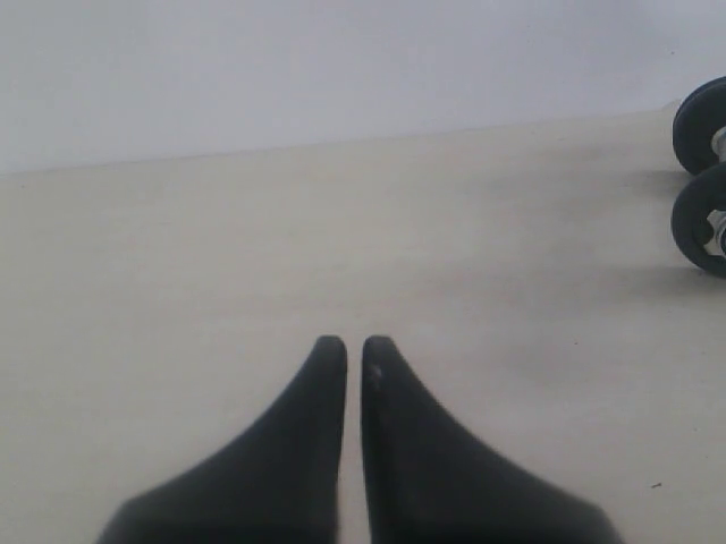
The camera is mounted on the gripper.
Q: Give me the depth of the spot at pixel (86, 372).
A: roughly 0.376 metres
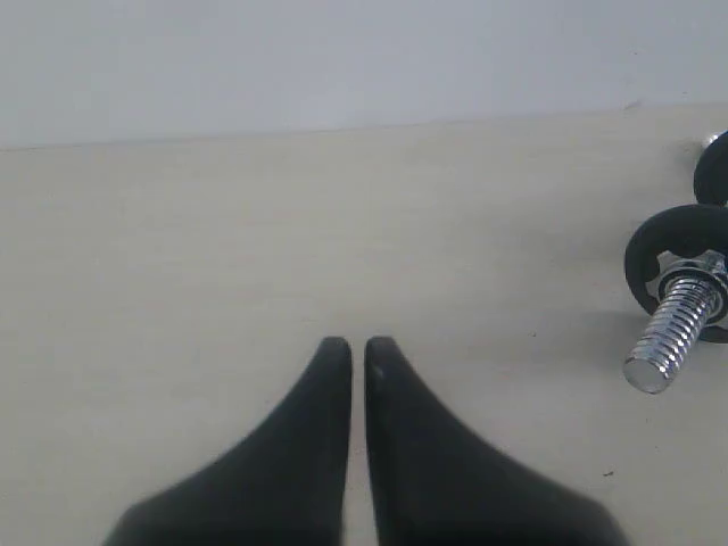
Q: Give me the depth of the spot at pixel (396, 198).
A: roughly 0.519 metres
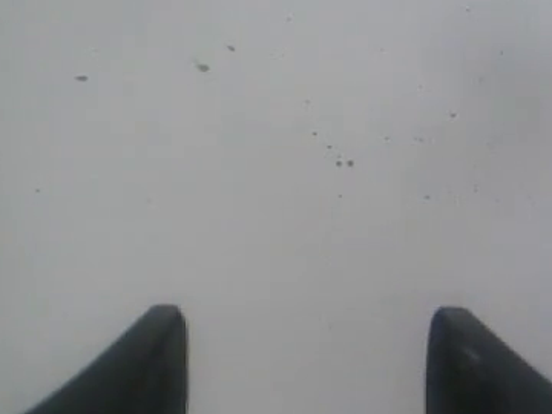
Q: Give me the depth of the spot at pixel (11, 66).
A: roughly 0.612 metres
